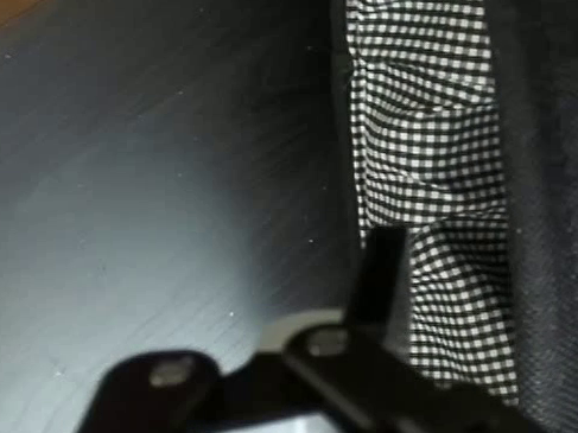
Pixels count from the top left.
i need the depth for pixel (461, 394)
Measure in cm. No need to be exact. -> Around 10 cm
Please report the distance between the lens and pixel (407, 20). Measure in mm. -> Around 423 mm
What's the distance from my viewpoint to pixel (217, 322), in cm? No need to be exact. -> Around 52 cm
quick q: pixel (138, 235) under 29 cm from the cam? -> No
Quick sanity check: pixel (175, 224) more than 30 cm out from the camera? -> Yes
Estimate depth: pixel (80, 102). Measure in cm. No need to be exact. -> Around 48 cm
